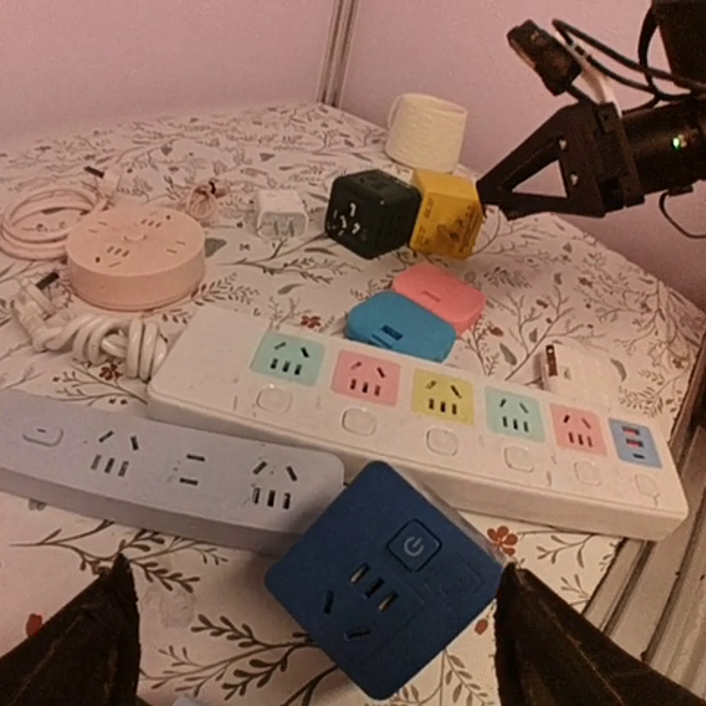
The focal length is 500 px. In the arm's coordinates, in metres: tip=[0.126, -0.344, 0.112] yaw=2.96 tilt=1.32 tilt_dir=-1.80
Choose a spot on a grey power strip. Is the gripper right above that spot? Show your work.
Grey power strip: pixel (136, 471)
Where the gripper would land: (263, 690)
Error right in the picture ≈ -0.061 m
Error up in the picture ≈ 0.077 m
Picture right, in the arm's axes = (cos(yaw), sin(yaw)) = (cos(2.96), sin(2.96)) = (-0.984, 0.181)
Picture up, in the arm's axes = (-sin(yaw), cos(yaw)) = (-0.181, -0.984)
Move = error right × picture right + error up × picture up = -0.061 × (-0.984, 0.181) + 0.077 × (-0.181, -0.984) = (0.046, -0.087) m
Goal = tip + move = (0.126, -0.344) + (0.046, -0.087) = (0.172, -0.431) m
Distance to move = √(0.046² + (-0.087)²) = 0.098 m
Lined up (within 0.02 m)? 0.098 ≥ 0.02, so no
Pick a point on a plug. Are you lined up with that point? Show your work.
Plug: pixel (390, 574)
Where the gripper would land: (263, 690)
Error right in the picture ≈ 0.031 m
Error up in the picture ≈ 0.025 m
Picture right, in the arm's axes = (cos(yaw), sin(yaw)) = (cos(2.96), sin(2.96)) = (-0.984, 0.181)
Picture up, in the arm's axes = (-sin(yaw), cos(yaw)) = (-0.181, -0.984)
Move = error right × picture right + error up × picture up = 0.031 × (-0.984, 0.181) + 0.025 × (-0.181, -0.984) = (-0.035, -0.019) m
Goal = tip + move = (0.126, -0.344) + (-0.035, -0.019) = (0.091, -0.363) m
Distance to move = √((-0.035)² + (-0.019)²) = 0.040 m
Lined up (within 0.02 m)? 0.040 ≥ 0.02, so no
